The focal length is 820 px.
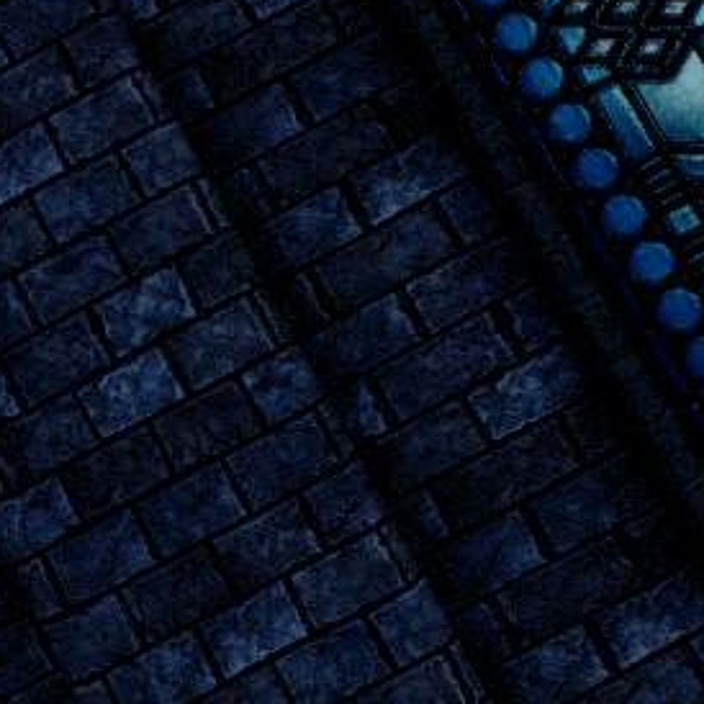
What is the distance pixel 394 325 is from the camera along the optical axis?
2.62 meters

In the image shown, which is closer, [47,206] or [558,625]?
[47,206]

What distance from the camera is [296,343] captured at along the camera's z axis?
7.90 feet

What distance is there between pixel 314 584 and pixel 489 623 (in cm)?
60

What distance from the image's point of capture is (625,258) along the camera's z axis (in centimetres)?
272

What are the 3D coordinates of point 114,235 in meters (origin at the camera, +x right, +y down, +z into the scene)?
(-0.70, -0.34, 2.29)

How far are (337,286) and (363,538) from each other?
0.74m

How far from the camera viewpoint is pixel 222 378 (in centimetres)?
235

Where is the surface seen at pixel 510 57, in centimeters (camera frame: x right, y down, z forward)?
(49, -95, 265)

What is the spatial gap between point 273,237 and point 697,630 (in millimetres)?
1717

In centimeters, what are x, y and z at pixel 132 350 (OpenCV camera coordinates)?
(-64, -1, 231)

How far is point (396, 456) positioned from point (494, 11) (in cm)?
144

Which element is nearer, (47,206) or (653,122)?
(47,206)

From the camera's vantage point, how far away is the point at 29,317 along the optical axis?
7.46 feet

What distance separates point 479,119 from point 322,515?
1.25 meters

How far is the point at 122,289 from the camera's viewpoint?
2.30 metres

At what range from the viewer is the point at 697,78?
2.72 meters

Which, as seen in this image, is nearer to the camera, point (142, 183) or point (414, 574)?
point (142, 183)

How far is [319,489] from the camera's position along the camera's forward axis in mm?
2400

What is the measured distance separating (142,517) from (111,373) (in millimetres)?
416

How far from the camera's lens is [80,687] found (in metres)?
2.37
